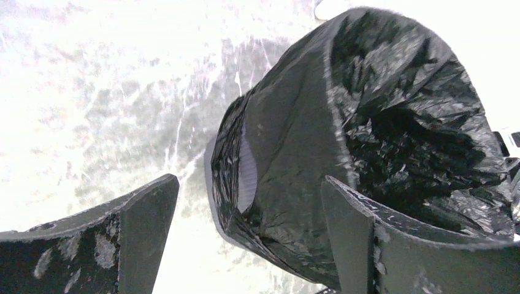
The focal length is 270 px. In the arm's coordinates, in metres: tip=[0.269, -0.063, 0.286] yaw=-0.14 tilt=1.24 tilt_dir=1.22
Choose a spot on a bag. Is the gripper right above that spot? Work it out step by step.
Bag: pixel (362, 113)
Where the gripper would land: (154, 207)
Gap right in the image ≈ 0.170 m
Gap up in the image ≈ 0.101 m
Image right, in the arm's axes = (cos(yaw), sin(yaw)) = (cos(-0.14), sin(-0.14)) = (0.990, -0.140)
Image up, in the arm's axes = (-sin(yaw), cos(yaw)) = (0.140, 0.990)
Move = gap right × image right + gap up × image up = 0.170 × (0.990, -0.140) + 0.101 × (0.140, 0.990) = (0.182, 0.076) m
Goal = tip + move = (0.269, -0.063) + (0.182, 0.076) = (0.451, 0.013) m
Length of the move = √(0.182² + 0.076²) = 0.197 m
Lined up (within 0.02 m)? 0.197 ≥ 0.02, so no
